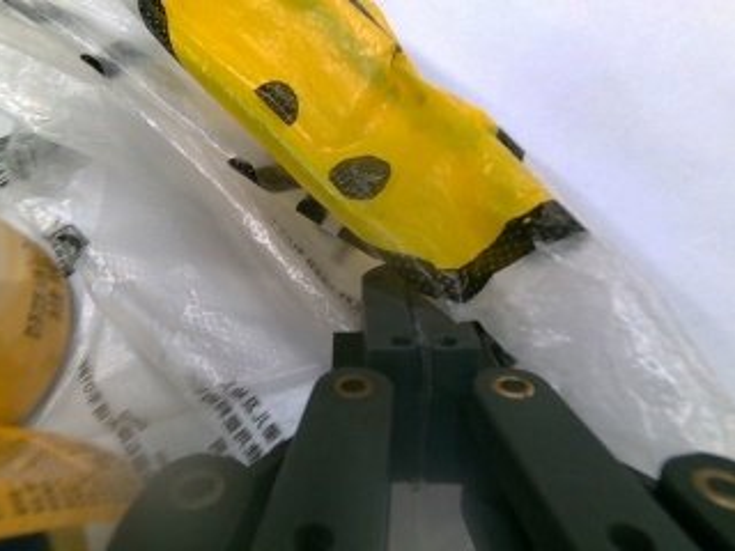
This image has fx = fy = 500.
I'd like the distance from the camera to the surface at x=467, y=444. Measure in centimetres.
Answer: 7.7
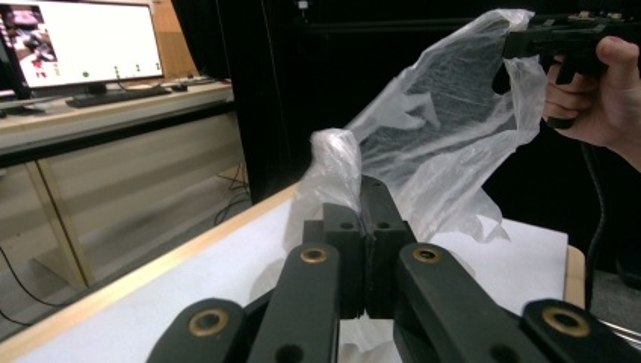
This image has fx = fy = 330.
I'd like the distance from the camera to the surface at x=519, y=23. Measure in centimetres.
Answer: 28.7
